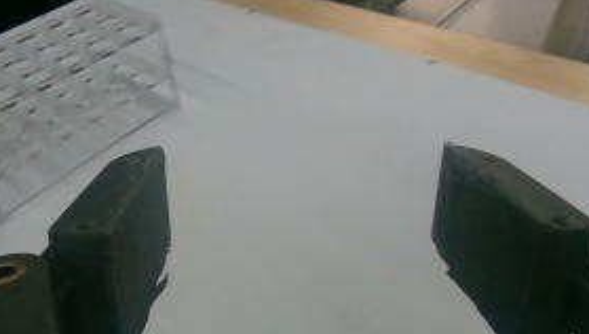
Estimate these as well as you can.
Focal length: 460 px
straight-line distance the surface at (366, 303) to the surface at (313, 51) (cm) = 25.7
true distance the surface at (357, 127) to the surface at (587, 24) (cm) = 133.1
depth to the surface at (366, 303) (cm) = 23.1
farther target (the surface at (587, 24), the surface at (583, 303)) = surface at (587, 24)
the surface at (357, 127) z-depth (cm) = 33.7
more remote of the surface at (313, 51) and the surface at (148, 163) = surface at (313, 51)
the surface at (357, 174) distance from lens (cm) = 30.1
